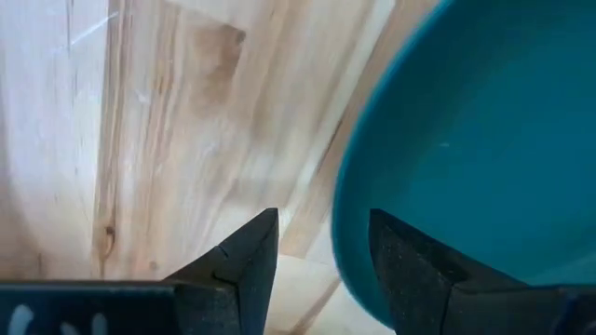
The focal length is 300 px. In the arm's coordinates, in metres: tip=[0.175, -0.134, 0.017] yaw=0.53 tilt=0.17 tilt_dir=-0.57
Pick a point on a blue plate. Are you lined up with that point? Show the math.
Blue plate: at (470, 158)
Going straight down, the gripper lands at: (316, 177)
Gap right in the image ≈ 0.068 m
Gap up in the image ≈ 0.010 m
Image right, in the arm's axes = (cos(yaw), sin(yaw)) = (cos(0.53), sin(0.53)) = (0.863, 0.506)
Image up, in the arm's axes = (-sin(yaw), cos(yaw)) = (-0.506, 0.863)
Move = gap right × image right + gap up × image up = 0.068 × (0.863, 0.506) + 0.010 × (-0.506, 0.863) = (0.054, 0.043) m
Goal = tip + move = (0.175, -0.134) + (0.054, 0.043) = (0.229, -0.091) m
Length of the move = √(0.054² + 0.043²) = 0.069 m
Lined up (within 0.02 m)? 0.069 ≥ 0.02, so no
